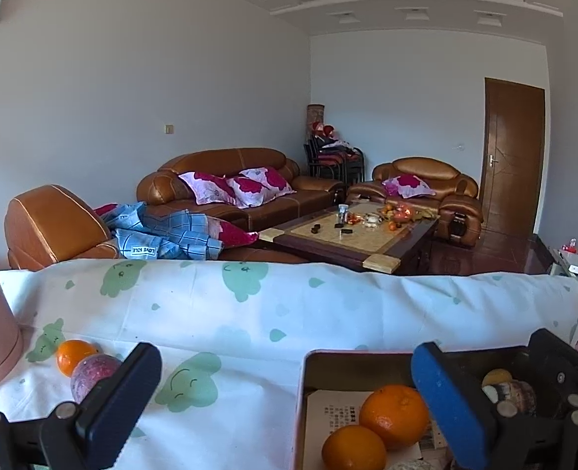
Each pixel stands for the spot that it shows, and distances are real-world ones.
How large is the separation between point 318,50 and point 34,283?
4.945 m

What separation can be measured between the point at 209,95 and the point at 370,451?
3.332 m

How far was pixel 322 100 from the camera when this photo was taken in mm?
4365

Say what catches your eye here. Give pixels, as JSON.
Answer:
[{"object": "tray", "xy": [301, 416]}]

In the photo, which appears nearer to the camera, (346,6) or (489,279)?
(489,279)

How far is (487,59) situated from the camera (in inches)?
115.82

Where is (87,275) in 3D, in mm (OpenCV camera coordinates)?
(-225, 41, 284)

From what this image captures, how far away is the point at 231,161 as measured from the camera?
117.77 inches

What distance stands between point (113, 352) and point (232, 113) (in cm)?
339.1

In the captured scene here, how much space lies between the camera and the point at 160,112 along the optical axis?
2.490 m

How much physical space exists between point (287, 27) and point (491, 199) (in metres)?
3.724

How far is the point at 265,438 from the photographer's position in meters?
0.171

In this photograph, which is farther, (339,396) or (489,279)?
(489,279)

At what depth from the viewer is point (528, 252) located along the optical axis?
2886mm

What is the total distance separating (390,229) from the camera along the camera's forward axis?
1.791 metres

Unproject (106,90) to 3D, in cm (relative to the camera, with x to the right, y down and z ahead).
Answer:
(-150.4, -123.4, 198.3)

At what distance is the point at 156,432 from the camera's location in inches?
6.53

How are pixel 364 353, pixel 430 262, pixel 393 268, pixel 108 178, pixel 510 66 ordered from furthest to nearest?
pixel 510 66, pixel 430 262, pixel 108 178, pixel 393 268, pixel 364 353
